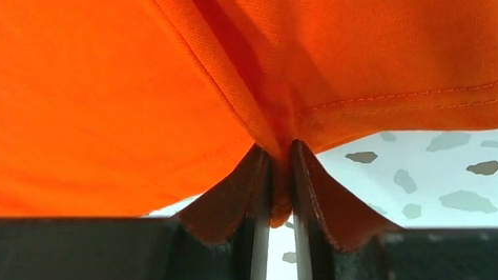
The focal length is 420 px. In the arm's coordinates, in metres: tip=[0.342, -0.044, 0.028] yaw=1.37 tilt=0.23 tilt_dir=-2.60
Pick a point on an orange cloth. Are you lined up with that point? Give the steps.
Orange cloth: at (160, 5)
Where the gripper would land: (279, 148)
Offset right in the picture: about -0.039 m
Offset up in the picture: about 0.049 m
Picture right, in the arm's axes = (cos(yaw), sin(yaw)) = (cos(1.37), sin(1.37)) = (0.199, 0.980)
Picture up, in the arm's axes = (-sin(yaw), cos(yaw)) = (-0.980, 0.199)
Move = offset right * picture right + offset up * picture up = -0.039 * (0.199, 0.980) + 0.049 * (-0.980, 0.199) = (-0.056, -0.028) m
Goal = tip + move = (0.342, -0.044) + (-0.056, -0.028) = (0.286, -0.072) m
Length of the move = sqrt((-0.056)^2 + (-0.028)^2) = 0.063 m
Lined up (within 0.02 m)? 0.063 >= 0.02, so no
